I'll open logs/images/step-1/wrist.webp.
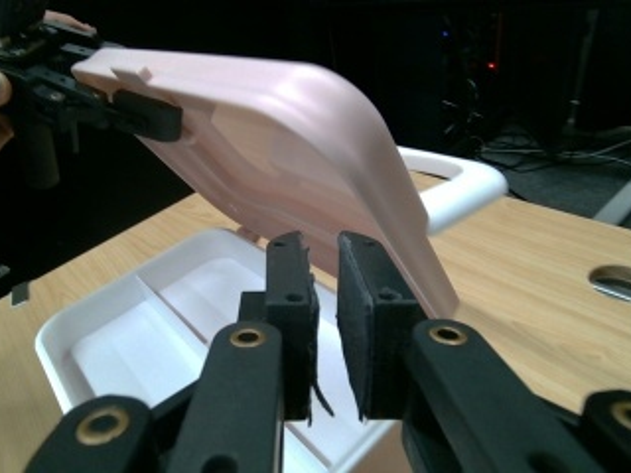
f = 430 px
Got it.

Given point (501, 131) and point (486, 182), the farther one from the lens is point (501, 131).
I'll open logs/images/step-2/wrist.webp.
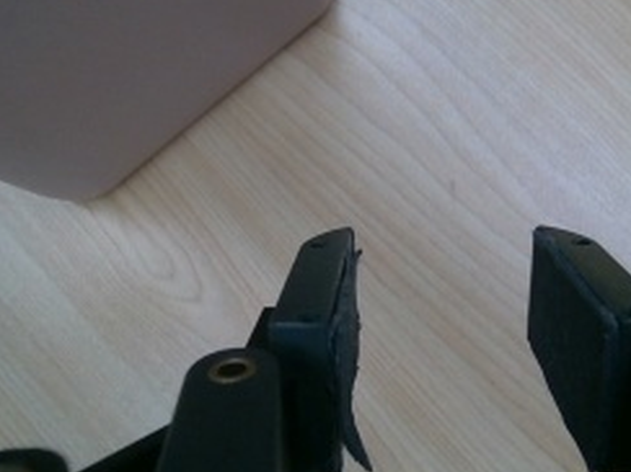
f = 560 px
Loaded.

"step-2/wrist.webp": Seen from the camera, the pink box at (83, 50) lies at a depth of 15.8 cm.
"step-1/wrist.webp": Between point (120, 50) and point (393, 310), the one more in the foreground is point (393, 310).
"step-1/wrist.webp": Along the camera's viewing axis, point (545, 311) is 39.2 cm out.
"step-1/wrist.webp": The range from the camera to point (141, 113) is 24.2 cm.
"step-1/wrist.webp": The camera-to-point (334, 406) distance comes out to 22.5 cm.
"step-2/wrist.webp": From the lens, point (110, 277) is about 23.1 cm away.
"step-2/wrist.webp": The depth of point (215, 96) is 22.8 cm.
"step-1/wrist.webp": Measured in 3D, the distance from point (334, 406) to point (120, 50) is 24.0 cm.
